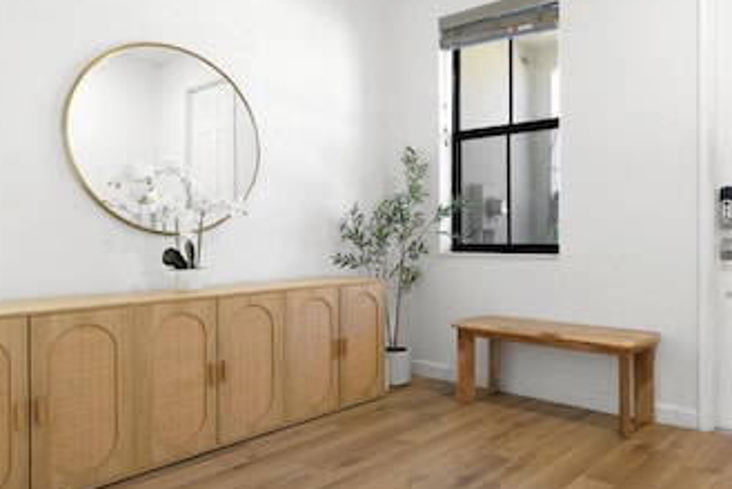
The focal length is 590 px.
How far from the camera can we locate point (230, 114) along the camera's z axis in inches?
135

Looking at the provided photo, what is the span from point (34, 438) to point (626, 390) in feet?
7.96

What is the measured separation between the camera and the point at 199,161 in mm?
3283

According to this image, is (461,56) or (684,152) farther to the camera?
(461,56)

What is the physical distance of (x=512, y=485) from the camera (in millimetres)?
2256

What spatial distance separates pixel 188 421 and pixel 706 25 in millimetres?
3071

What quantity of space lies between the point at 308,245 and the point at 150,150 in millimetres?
1072

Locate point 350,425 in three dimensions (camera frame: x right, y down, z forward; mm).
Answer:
(-48, 935, 3130)

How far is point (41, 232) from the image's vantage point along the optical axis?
284 centimetres

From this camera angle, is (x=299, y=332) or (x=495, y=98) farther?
(x=495, y=98)

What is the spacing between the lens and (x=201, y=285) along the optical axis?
10.3ft

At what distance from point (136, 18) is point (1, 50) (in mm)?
608

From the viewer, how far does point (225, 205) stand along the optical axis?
3.27 meters

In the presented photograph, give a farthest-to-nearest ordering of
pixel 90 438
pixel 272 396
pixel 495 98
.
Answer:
pixel 495 98
pixel 272 396
pixel 90 438

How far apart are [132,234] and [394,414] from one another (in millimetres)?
1610

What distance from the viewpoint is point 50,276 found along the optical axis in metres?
2.87

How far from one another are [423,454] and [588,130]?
1933mm

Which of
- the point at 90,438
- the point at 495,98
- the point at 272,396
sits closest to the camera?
the point at 90,438

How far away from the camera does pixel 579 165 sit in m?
3.17

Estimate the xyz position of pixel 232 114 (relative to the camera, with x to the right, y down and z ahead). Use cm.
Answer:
(-70, -73, 344)

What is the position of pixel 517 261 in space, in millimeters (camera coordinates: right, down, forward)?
(956, 103, 3525)

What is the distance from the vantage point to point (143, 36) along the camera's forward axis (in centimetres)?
313

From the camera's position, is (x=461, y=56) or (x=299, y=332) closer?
(x=299, y=332)
